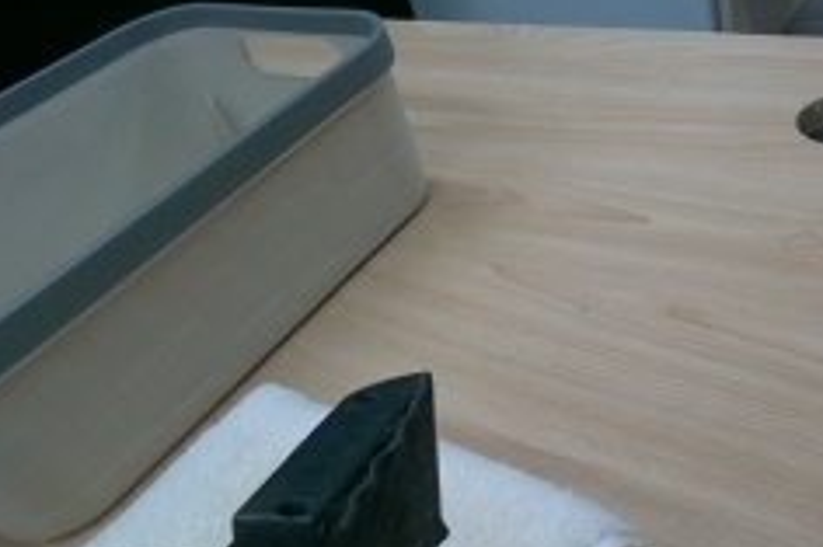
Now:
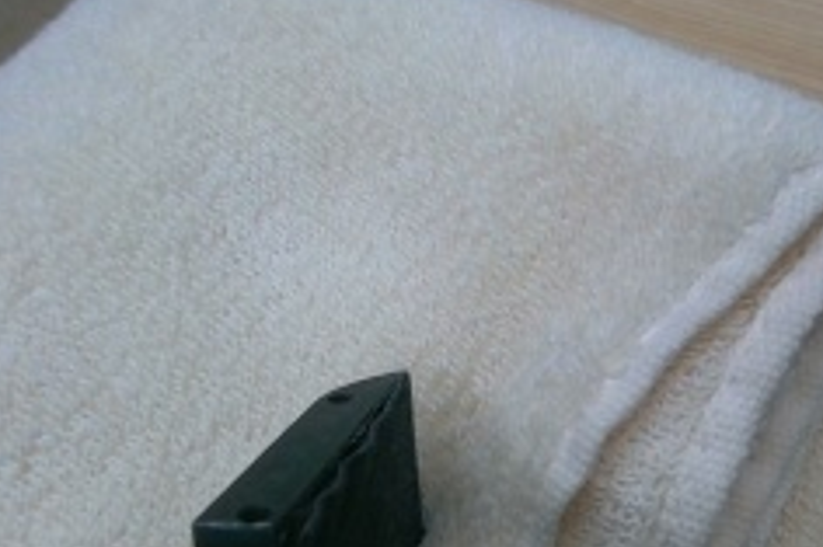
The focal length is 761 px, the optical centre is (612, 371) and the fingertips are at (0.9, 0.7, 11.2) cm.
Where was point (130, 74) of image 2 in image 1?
[200, 486]
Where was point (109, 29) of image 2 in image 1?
[200, 463]
